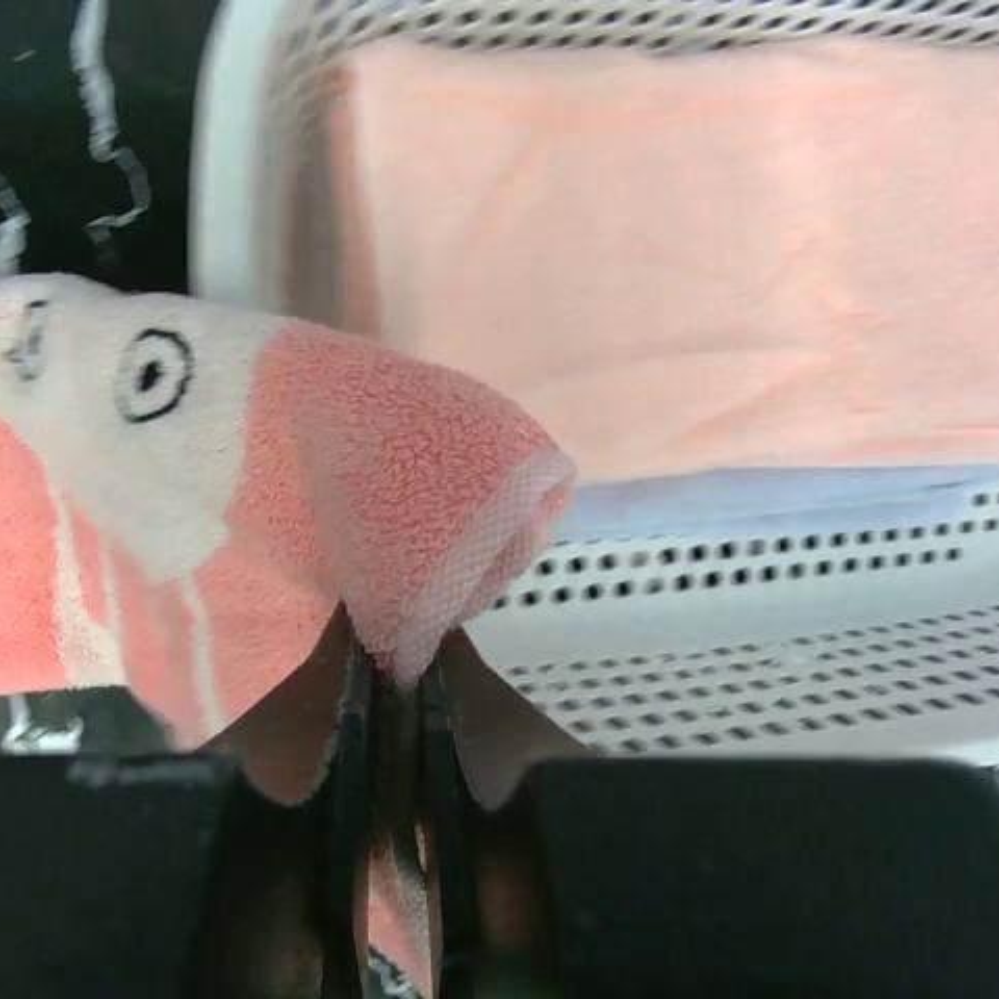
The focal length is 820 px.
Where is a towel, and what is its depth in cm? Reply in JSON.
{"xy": [764, 254], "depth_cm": 25.8}
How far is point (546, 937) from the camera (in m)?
0.043
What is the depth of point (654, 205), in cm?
24.9
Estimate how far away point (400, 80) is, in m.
0.224
